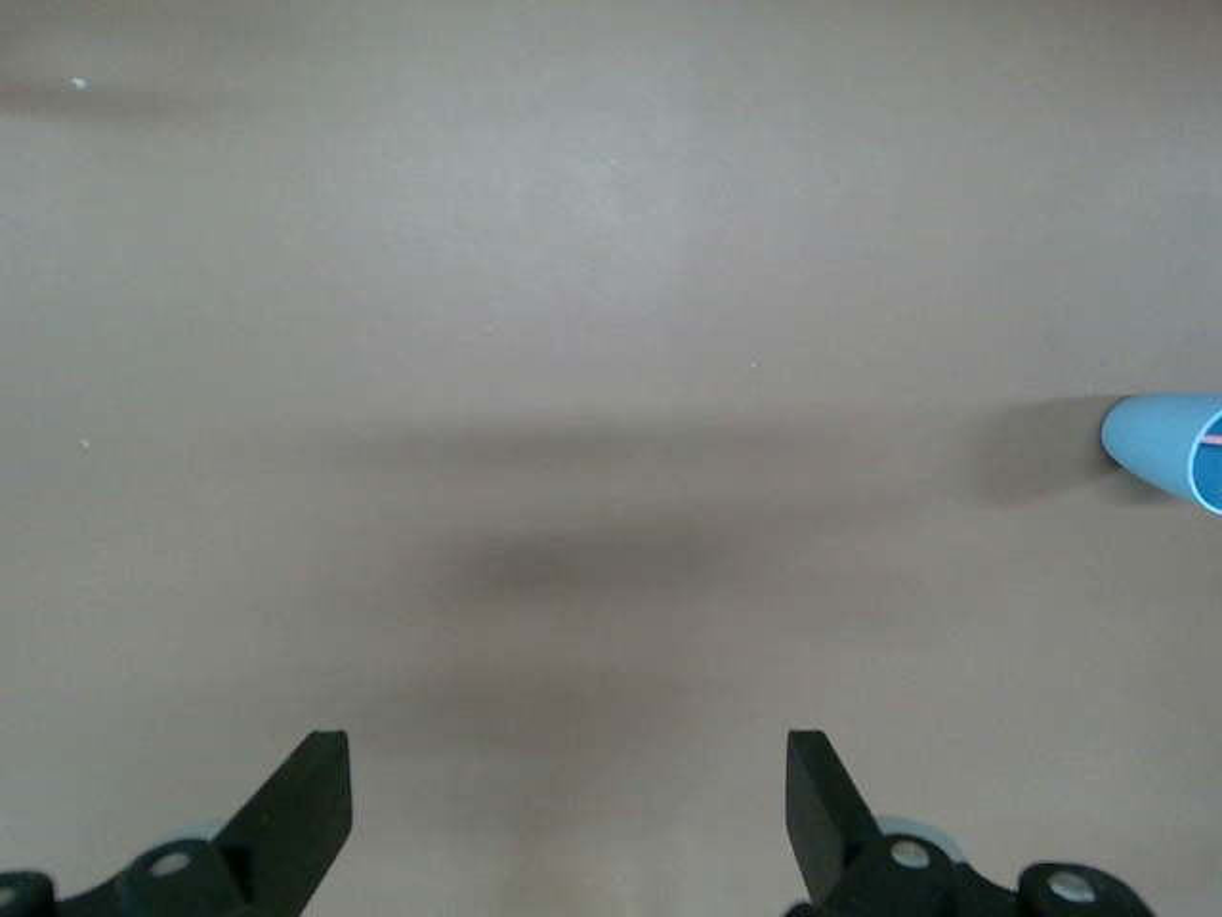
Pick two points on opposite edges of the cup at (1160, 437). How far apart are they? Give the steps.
Actual span ≈ 7.2 cm
Opposite edges: (1160, 394), (1160, 490)
Span in pixels = 490 - 394 = 96 px
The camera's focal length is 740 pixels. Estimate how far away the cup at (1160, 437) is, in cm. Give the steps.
Distance from the camera = focal length × actual span / span in pixels = 740 × 7.2 / 96 = 55.5 cm
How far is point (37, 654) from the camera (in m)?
0.587
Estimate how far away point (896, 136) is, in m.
0.514
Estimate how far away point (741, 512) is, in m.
0.581
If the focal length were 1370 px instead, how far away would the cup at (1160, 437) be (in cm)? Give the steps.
Distance from the camera = focal length × actual span / span in pixels = 1370 × 7.2 / 96 = 102.8 cm
